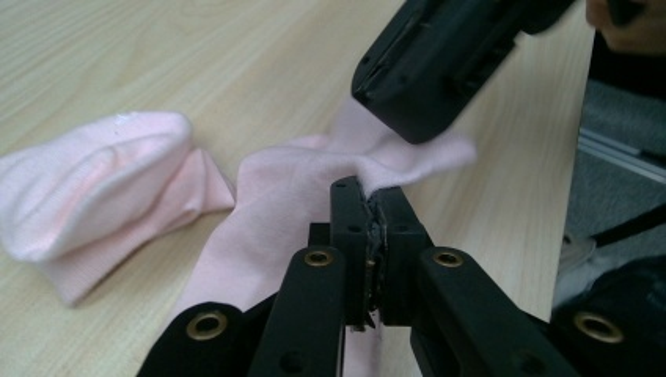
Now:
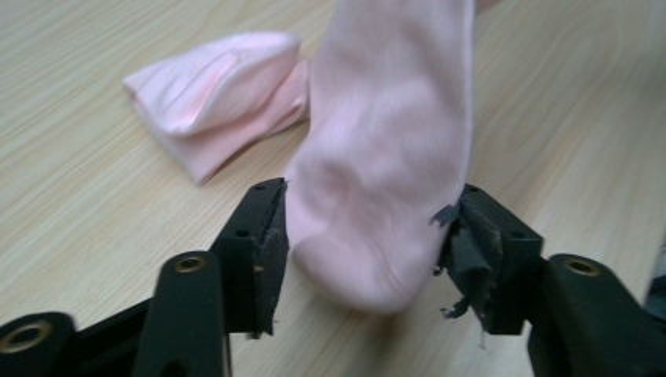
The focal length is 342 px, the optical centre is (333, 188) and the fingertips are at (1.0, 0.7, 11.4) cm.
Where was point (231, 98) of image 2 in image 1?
[102, 214]
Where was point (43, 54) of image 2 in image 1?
out of view
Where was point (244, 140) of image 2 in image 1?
[128, 249]
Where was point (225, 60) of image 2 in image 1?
[96, 162]
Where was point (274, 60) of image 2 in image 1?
[156, 160]
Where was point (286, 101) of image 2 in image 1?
[177, 202]
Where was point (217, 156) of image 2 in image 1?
[93, 273]
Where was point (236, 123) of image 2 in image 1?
[114, 234]
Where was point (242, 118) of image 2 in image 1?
[122, 228]
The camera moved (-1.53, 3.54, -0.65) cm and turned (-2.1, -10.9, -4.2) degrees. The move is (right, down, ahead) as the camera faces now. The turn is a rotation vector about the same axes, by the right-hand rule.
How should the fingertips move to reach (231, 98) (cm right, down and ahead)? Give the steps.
Match in image 1: (102, 214)
Lens distortion: small
With the camera's turn undone = (102, 214) rotated by (2.1, 10.9, 4.2) degrees = (186, 186)
Parallax in y = 186 - 98 = 88 px
Pixels from centre = 186 - 188 = -2 px
Depth = (focal length · move down - pixels from centre · move ahead) / parallax = (342 · 3.54 - (-2) · (-0.65)) / 88 = (1210.68 - 1.3) / 88 = 1209.38 / 88 = 13.7 cm
Right of the camera = (x - centre x) · depth / focal length = (231 - 333) · 13.7 / 342 = -4.1 cm
Down from the camera = (y - centre y) · depth / focal length = (98 - 188) · 13.7 / 342 = -3.6 cm
From the fingertips = (right, down, depth) - fingertips = (-4.1, -3.6, 13.7) - (1.0, 0.7, 11.4) = (-5.1, -4.3, 2.3) cm
Between the fingers? no
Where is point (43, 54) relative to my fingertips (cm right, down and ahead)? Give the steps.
Match in image 1: out of view, so can't triangulate
Estimated depth ≈ 20.9 cm
Right of the camera ≈ -17.9 cm
Down from the camera ≈ -8.3 cm
From the fingertips = (right, down, depth) - fingertips = (-17.9, -8.3, 20.9) - (1.0, 0.7, 11.4) = (-18.9, -9.0, 9.5) cm
Between the fingers? no
